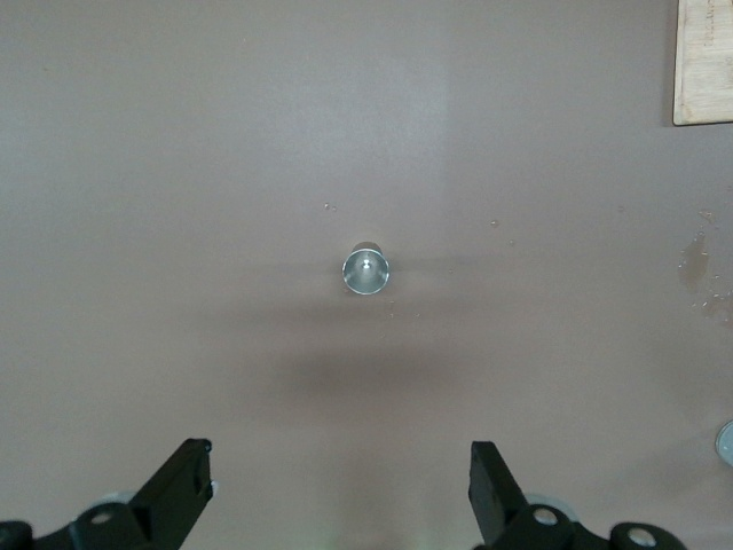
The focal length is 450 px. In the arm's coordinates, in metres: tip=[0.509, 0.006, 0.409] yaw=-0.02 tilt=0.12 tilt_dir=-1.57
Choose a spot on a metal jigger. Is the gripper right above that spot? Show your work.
Metal jigger: at (364, 272)
Going straight down, the gripper lands at: (361, 264)
Offset right in the image ≈ 0.004 m
Offset up in the image ≈ -0.009 m
Image right, in the arm's axes = (cos(yaw), sin(yaw)) = (cos(-0.02), sin(-0.02)) = (1.000, -0.020)
Image up, in the arm's axes = (-sin(yaw), cos(yaw)) = (0.020, 1.000)
Move = offset right × image right + offset up × image up = 0.004 × (1.000, -0.020) + (-0.009) × (0.020, 1.000) = (0.004, -0.009) m
Goal = tip + move = (0.509, 0.006) + (0.004, -0.009) = (0.513, -0.003) m
Distance to move = √(0.004² + (-0.009)²) = 0.010 m
Lined up (within 0.02 m)? 0.010 < 0.02, so yes
